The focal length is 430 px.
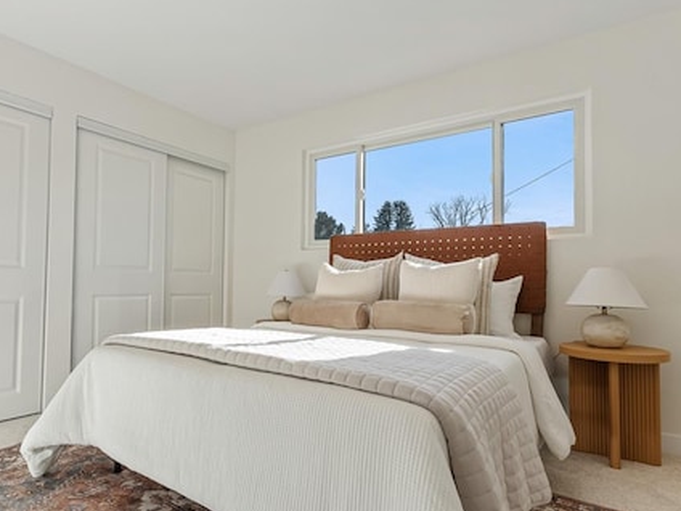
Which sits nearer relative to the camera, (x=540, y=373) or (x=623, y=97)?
(x=540, y=373)

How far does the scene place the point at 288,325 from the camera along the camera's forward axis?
273 cm

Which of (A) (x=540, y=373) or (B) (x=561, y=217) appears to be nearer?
(A) (x=540, y=373)

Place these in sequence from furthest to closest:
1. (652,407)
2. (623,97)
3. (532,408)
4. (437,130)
(437,130), (623,97), (652,407), (532,408)

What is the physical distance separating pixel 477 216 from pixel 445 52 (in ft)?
3.66

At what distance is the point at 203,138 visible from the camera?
3902mm

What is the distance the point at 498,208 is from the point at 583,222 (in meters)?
0.50

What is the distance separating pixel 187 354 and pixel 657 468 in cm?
233

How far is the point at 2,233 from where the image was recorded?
7.83 feet

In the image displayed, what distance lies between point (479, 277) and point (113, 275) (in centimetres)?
258

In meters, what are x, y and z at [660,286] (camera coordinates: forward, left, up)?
(2.62, -1.71, -0.18)

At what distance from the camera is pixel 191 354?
4.88ft

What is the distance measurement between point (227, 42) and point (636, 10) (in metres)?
2.31

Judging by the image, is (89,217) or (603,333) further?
(89,217)

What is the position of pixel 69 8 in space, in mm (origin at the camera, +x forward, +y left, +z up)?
(2256, 1523, 1384)

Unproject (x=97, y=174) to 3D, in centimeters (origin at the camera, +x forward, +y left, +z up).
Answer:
(301, 184, 61)

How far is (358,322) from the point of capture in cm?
259

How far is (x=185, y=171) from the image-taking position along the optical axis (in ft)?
12.4

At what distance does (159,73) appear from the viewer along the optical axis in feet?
9.91

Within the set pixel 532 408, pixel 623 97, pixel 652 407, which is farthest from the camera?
pixel 623 97

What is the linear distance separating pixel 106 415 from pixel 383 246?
2.32 meters

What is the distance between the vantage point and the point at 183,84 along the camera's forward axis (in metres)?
3.21

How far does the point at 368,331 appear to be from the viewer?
95.1 inches
